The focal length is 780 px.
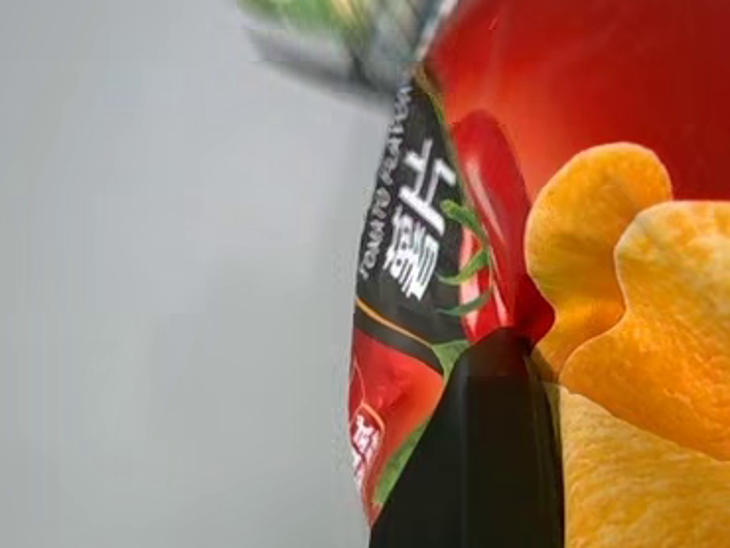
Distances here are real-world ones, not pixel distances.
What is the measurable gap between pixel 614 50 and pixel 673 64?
1.1 centimetres

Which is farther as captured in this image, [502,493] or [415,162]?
[415,162]

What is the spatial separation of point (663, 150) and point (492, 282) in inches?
1.37

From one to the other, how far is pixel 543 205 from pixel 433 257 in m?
0.036

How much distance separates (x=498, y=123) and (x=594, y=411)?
0.148 ft

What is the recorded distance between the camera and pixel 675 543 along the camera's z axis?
61 mm

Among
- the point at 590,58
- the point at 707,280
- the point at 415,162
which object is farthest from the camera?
the point at 415,162

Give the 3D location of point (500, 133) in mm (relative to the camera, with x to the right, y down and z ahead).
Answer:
(18, -19, 102)

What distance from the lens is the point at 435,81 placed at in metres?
0.125

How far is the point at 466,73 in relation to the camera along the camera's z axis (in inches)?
4.54

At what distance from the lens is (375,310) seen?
13.3 centimetres

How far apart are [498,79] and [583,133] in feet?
0.085

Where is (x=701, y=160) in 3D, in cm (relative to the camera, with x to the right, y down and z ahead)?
(3.1, -1.1, 7.0)

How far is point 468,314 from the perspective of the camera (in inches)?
4.33

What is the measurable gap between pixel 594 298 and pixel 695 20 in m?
0.031

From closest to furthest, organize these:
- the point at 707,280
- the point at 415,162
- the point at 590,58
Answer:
the point at 707,280
the point at 590,58
the point at 415,162

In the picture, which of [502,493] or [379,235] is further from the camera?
[379,235]

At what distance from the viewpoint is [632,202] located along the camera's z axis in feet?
0.246

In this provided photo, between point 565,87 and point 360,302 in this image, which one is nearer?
point 565,87

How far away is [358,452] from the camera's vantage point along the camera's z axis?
0.137 m

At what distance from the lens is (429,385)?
4.61 inches

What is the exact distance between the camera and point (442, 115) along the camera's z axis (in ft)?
0.396

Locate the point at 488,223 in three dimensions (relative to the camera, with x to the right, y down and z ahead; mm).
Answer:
(17, -7, 103)
